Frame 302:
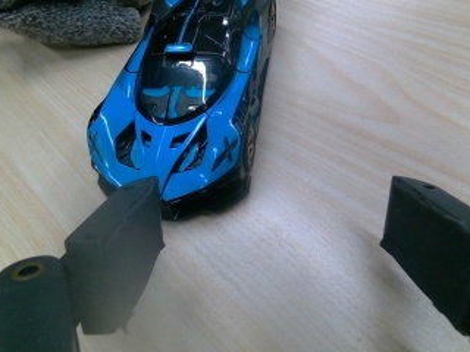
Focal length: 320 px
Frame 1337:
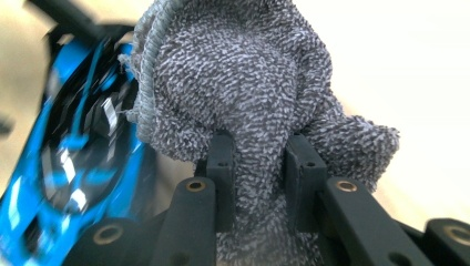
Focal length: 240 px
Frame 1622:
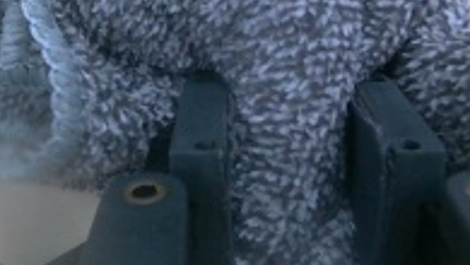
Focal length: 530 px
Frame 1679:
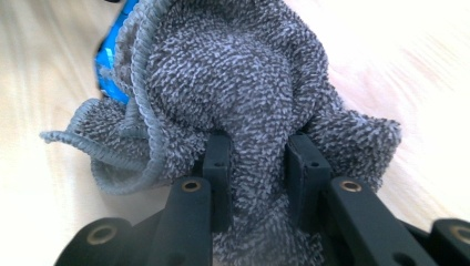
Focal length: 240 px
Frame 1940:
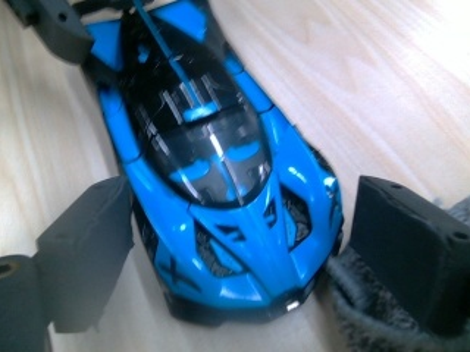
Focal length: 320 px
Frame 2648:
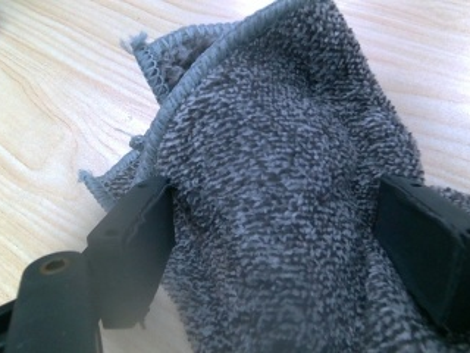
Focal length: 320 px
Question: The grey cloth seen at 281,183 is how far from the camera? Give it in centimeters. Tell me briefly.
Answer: 8.0 centimeters or so.

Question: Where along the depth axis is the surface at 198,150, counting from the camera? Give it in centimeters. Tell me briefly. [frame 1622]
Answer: Approximately 7.0 centimeters.

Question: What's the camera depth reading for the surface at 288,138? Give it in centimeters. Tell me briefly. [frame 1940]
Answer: Around 10.0 centimeters.

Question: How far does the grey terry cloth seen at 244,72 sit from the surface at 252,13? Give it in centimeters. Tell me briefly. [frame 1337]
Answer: Somewhere around 2.3 centimeters.

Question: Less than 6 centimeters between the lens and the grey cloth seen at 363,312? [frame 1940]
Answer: no

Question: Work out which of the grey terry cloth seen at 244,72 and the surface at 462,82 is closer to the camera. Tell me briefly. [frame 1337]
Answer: Should be the grey terry cloth seen at 244,72.

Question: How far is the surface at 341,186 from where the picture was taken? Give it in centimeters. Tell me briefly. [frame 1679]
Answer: Somewhere near 6.5 centimeters.

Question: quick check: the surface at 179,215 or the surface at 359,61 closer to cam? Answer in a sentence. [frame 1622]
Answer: It's the surface at 179,215.

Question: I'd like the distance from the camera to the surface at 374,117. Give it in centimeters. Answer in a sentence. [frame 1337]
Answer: I'd say 17.7 centimeters.

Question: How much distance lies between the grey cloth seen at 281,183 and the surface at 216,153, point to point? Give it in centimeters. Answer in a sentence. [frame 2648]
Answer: They're about 1.9 centimeters apart.

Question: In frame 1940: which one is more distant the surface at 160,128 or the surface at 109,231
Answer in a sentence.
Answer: The surface at 160,128 is further away.

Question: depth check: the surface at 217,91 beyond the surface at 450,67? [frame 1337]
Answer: no

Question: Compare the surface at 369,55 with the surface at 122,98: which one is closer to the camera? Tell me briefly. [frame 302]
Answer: Should be the surface at 122,98.

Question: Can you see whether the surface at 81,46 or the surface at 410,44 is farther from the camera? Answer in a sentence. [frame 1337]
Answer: The surface at 410,44 is deeper.

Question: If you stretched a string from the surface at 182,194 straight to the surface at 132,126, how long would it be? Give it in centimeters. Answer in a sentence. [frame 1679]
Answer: It's about 3.8 centimeters.

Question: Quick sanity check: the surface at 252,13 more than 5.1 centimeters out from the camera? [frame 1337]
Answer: yes

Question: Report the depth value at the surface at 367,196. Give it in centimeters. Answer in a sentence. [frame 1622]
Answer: Its depth is about 7.8 centimeters.

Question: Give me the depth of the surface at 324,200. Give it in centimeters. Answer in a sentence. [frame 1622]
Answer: Its depth is about 8.5 centimeters.

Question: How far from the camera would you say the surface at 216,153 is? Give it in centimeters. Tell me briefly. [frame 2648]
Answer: Around 8.6 centimeters.

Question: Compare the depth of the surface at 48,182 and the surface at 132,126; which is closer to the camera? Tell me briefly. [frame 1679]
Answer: Going with the surface at 132,126.

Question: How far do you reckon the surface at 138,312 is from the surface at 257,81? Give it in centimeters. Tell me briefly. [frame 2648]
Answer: Estimated: 6.6 centimeters.

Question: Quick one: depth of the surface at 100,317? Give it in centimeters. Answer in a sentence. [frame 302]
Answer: I'd estimate 6.7 centimeters.

